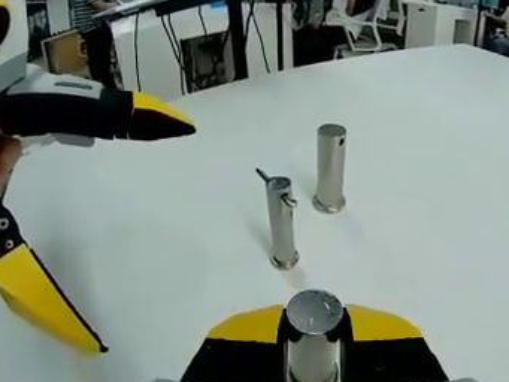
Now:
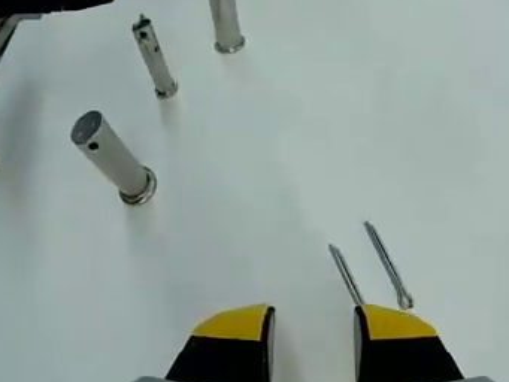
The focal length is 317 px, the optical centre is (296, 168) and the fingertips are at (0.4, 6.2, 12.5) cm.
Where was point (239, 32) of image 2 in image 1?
[340, 189]
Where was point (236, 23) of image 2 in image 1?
[341, 179]
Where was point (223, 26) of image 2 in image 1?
[328, 183]
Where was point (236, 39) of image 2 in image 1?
[338, 198]
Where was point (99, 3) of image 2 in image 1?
[176, 134]
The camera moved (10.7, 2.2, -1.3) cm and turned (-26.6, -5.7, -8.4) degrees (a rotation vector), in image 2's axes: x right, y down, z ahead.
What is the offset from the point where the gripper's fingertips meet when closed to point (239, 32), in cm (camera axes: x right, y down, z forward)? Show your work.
Match in image 1: (340, 189)
Lens distortion: large, but it has little effect on this depth
Corrected for the turn = (340, 189) rotated by (26.6, 5.7, 8.4) degrees = (386, 44)
Parallax in x = 386 − 239 = 147 px
Pixels from centre = 386 − 296 = 90 px
Depth = (focal length × move right − pixels from centre × move ahead) ÷ parallax = (317 × 10.7 − 90 × (-1.3)) ÷ 147 = (3391.9 − (-117)) ÷ 147 = 3508.9 ÷ 147 = 23.9 cm
Right of the camera ≈ -4.6 cm
Down from the camera ≈ -11.1 cm
Offset = (right, down, depth) − fingertips = (-4.6, -11.1, 23.9) − (0.4, 6.2, 12.5) = (-5.0, -17.3, 11.4) cm
If I closed now, would that point be between the fingertips? no
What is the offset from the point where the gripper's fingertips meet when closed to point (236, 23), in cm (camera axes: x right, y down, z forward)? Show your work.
Match in image 1: (341, 179)
Lens distortion: large, but it has little effect on this depth
Corrected for the turn = (341, 179) rotated by (26.6, 5.7, 8.4) degrees = (390, 32)
Parallax in x = 390 − 236 = 154 px
Pixels from centre = 390 − 296 = 94 px
Depth = (focal length × move right − pixels from centre × move ahead) ÷ parallax = (317 × 10.7 − 94 × (-1.3)) ÷ 154 = (3391.9 − (-122.2)) ÷ 154 = 3514.1 ÷ 154 = 22.8 cm
Right of the camera ≈ -4.7 cm
Down from the camera ≈ -11.5 cm
Offset = (right, down, depth) − fingertips = (-4.7, -11.5, 22.8) − (0.4, 6.2, 12.5) = (-5.1, -17.7, 10.3) cm
If I closed now, would that point be between the fingertips? no
